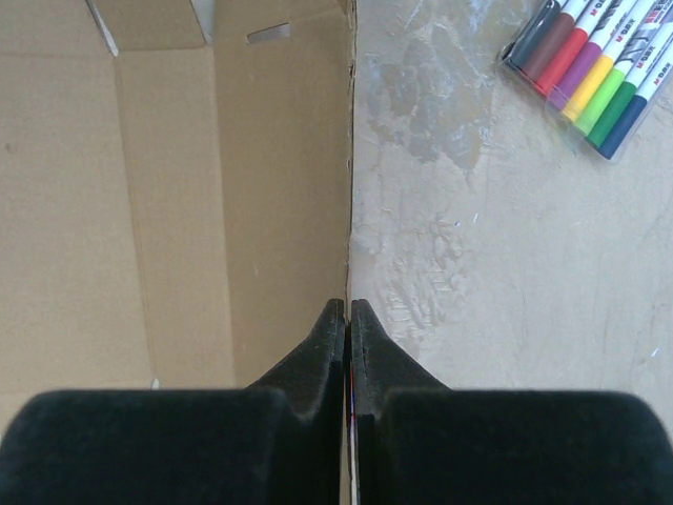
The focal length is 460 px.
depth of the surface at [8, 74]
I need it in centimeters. 21.1
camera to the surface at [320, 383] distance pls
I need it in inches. 3.1
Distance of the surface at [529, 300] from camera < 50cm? Yes
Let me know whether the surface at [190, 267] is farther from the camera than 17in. No
